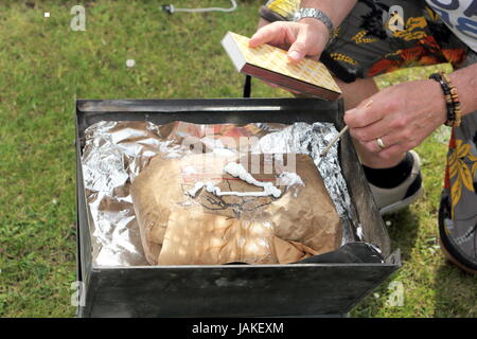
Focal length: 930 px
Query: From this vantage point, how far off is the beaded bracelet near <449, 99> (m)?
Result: 1.25m
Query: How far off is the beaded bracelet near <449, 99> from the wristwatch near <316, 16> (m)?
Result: 0.25m
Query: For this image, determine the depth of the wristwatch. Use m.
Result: 1.37m
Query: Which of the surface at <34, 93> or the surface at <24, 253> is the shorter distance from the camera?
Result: The surface at <24, 253>
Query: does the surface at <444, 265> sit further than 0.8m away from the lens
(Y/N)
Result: Y
